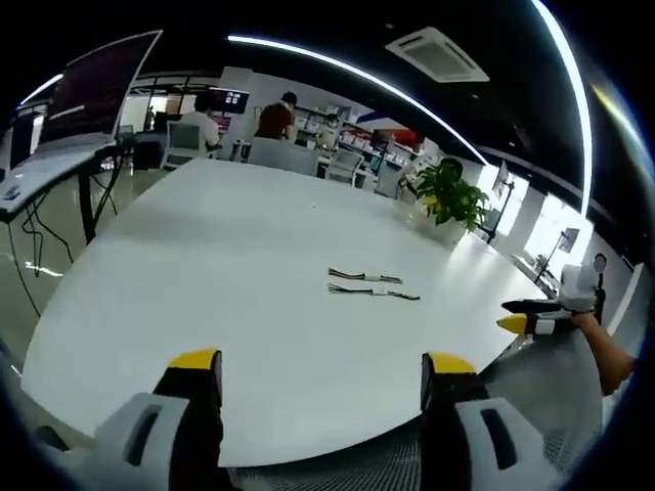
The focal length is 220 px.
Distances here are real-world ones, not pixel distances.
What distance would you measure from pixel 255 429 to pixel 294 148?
4.599ft

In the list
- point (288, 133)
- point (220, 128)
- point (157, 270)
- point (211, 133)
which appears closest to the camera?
point (157, 270)

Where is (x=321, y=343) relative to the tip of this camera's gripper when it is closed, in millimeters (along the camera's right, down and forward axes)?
(0, 50, 106)

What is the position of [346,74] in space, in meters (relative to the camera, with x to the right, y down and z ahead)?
(0.501, -4.040, 3.572)

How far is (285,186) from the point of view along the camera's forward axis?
80.0cm

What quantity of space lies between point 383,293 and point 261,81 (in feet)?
19.371

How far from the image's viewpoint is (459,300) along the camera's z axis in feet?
1.387

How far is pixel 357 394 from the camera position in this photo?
7.17 inches

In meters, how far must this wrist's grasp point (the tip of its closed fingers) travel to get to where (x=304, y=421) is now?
0.096

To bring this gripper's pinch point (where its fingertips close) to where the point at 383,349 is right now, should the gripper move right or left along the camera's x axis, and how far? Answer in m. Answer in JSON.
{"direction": "right", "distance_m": 0.077}

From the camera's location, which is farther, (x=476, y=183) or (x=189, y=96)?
(x=476, y=183)

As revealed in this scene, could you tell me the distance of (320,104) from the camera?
15.458ft

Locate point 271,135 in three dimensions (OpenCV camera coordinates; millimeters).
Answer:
(-611, -1385, 2197)

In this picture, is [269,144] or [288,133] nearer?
[269,144]

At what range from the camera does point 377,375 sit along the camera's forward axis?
0.208m

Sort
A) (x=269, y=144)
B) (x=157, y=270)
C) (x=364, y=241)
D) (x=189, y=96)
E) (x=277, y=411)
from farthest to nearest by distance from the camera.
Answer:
(x=189, y=96) → (x=269, y=144) → (x=364, y=241) → (x=157, y=270) → (x=277, y=411)

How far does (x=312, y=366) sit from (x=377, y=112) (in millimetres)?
6561

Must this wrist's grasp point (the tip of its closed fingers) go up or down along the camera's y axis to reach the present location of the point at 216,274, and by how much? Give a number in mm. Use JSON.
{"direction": "up", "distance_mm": 23}

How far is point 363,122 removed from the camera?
5.188m

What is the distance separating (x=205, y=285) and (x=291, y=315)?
117 mm

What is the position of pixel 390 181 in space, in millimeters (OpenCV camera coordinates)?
(839, -921, 2540)

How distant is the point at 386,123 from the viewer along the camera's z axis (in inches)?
204.27

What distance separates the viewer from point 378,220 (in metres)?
0.778

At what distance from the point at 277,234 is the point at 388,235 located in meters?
0.372

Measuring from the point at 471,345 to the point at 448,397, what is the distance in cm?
32.9

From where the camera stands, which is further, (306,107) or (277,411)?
(306,107)

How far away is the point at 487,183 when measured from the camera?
4.457 m
